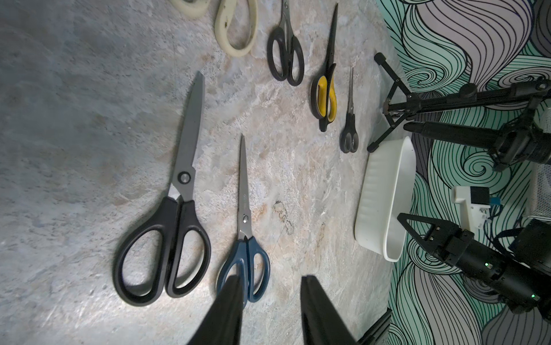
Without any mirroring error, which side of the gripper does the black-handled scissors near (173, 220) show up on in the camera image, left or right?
left
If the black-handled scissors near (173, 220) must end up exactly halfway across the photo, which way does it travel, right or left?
right
